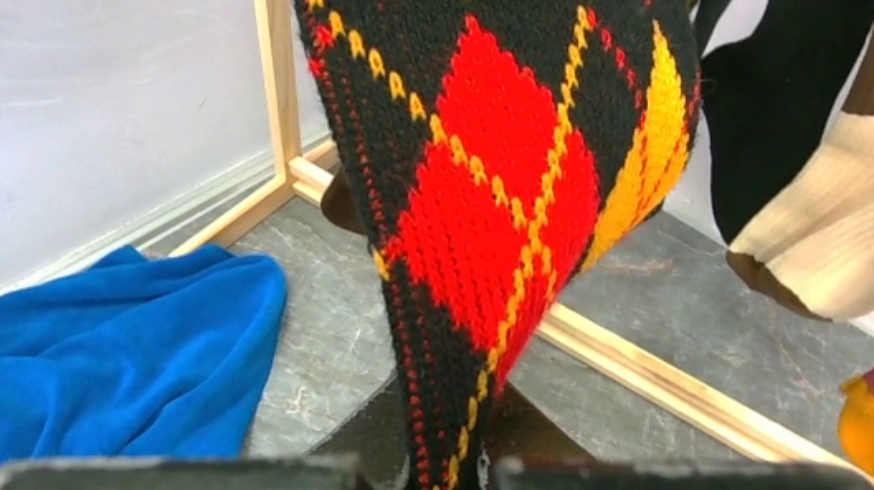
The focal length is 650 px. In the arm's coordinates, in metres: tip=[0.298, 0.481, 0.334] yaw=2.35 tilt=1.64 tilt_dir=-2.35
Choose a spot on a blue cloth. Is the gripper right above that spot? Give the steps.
Blue cloth: pixel (134, 357)
Going straight down, the gripper lands at: (451, 342)
Error right in the image ≈ -0.194 m
Error up in the image ≈ 0.179 m (measured parallel to the ground, though from here the point appears below the landing spot)
Image right, in the arm's axes = (cos(yaw), sin(yaw)) = (cos(2.35), sin(2.35)) = (-0.703, 0.711)
Image up, in the arm's axes = (-sin(yaw), cos(yaw)) = (-0.711, -0.703)
Move = error right · image right + error up · image up = -0.194 · (-0.703, 0.711) + 0.179 · (-0.711, -0.703) = (0.009, -0.264) m
Goal = tip + move = (0.298, 0.481) + (0.009, -0.264) = (0.307, 0.217) m
Length of the move = √(0.009² + (-0.264)²) = 0.264 m
Lined up (within 0.02 m)? 0.264 ≥ 0.02, so no
